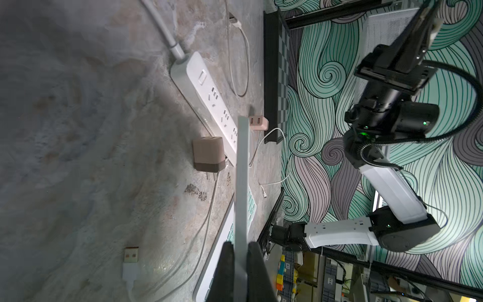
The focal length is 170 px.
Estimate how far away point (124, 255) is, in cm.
16.4
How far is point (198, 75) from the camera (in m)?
0.208
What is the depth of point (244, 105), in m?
0.394
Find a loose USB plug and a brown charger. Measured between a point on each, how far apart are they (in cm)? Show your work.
Loose USB plug: pixel (131, 255), depth ≈ 16.9 cm
Brown charger: pixel (209, 154), depth ≈ 23.2 cm
Difference in the image plane ≈ 11.5 cm
Depth difference = 23.2 - 16.9 = 6.3 cm
Distance = √(difference in the image plane² + depth difference²) = √(11.5² + 6.3²) = 13.1 cm
